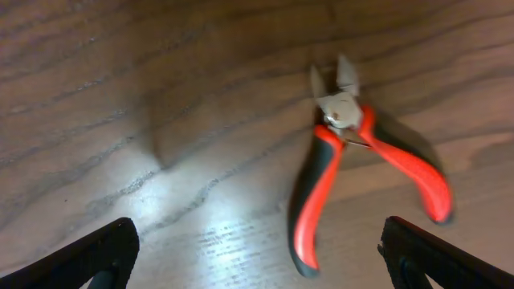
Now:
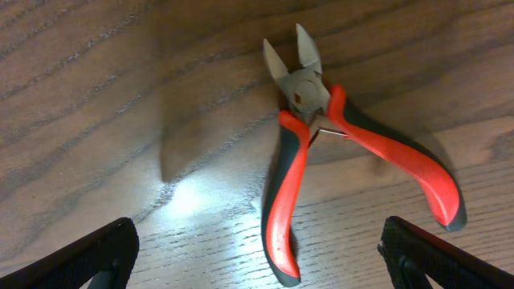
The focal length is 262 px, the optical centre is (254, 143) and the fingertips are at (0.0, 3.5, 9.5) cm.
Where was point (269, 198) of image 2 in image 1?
[296, 201]
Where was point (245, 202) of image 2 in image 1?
[273, 204]
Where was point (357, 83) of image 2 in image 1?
[377, 104]
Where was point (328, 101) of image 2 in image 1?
[360, 119]
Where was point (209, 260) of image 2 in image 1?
[233, 257]
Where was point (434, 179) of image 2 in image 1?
[433, 184]
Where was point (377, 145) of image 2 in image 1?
[394, 156]
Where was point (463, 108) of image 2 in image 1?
[457, 127]
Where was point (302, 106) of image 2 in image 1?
[338, 122]
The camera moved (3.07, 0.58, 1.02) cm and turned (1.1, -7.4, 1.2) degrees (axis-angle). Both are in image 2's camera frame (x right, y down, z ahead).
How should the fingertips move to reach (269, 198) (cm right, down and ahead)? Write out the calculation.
Same point in image 1: (296, 201)
Lens distortion: small
Corrected for the turn = (296, 201) rotated by (-1.1, 7.4, -1.2) degrees = (333, 207)
Parallax in x = 333 - 269 = 64 px
Pixels from centre = 333 - 254 = 79 px
Depth = (focal length * move right - pixels from centre * move ahead) / parallax = (262 * 3.07 - 79 * 1.02) / 64 = (804.34 - 80.58) / 64 = 723.76 / 64 = 11.3 cm
Right of the camera = (x - centre x) * depth / focal length = (269 - 254) * 11.3 / 262 = 0.6 cm
Down from the camera = (y - centre y) * depth / focal length = (198 - 143) * 11.3 / 262 = 2.4 cm
Offset = (right, down, depth) - fingertips = (0.6, 2.4, 11.3) - (0.0, 3.5, 9.5) = (0.6, -1.1, 1.8) cm
Between the fingers? no
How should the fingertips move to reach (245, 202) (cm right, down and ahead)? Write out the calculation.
Same point in image 1: (273, 204)
Lens distortion: small
Corrected for the turn = (273, 204) rotated by (-1.1, 7.4, -1.2) degrees = (309, 210)
Parallax in x = 309 - 245 = 64 px
Pixels from centre = 309 - 254 = 55 px
Depth = (focal length * move right - pixels from centre * move ahead) / parallax = (262 * 3.07 - 55 * 1.02) / 64 = (804.34 - 56.1) / 64 = 748.24 / 64 = 11.7 cm
Right of the camera = (x - centre x) * depth / focal length = (245 - 254) * 11.7 / 262 = -0.4 cm
Down from the camera = (y - centre y) * depth / focal length = (202 - 143) * 11.7 / 262 = 2.6 cm
Offset = (right, down, depth) - fingertips = (-0.4, 2.6, 11.7) - (0.0, 3.5, 9.5) = (-0.4, -0.9, 2.2) cm
Between the fingers? no
